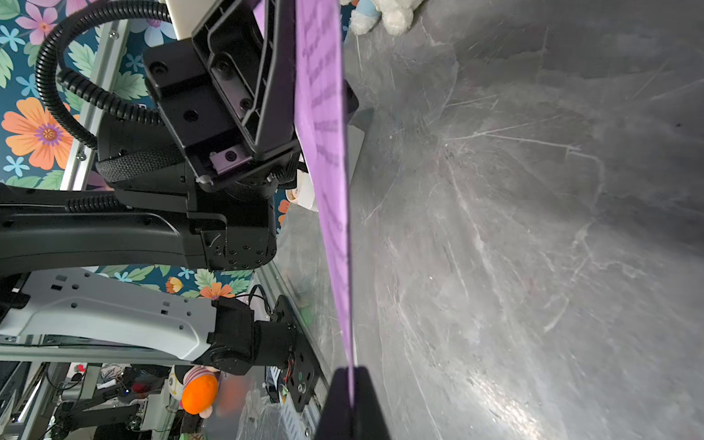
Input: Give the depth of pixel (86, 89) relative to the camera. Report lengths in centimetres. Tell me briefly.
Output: The range from the camera to pixel (86, 89) is 16.8 centimetres.
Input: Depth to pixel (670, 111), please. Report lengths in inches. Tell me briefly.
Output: The estimated depth of pixel (670, 111) from the camera is 7.5 inches.
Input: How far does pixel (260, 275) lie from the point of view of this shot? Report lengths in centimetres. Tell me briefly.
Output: In this image, the depth of pixel (260, 275) is roughly 71.7 centimetres.
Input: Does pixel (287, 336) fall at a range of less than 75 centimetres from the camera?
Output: yes
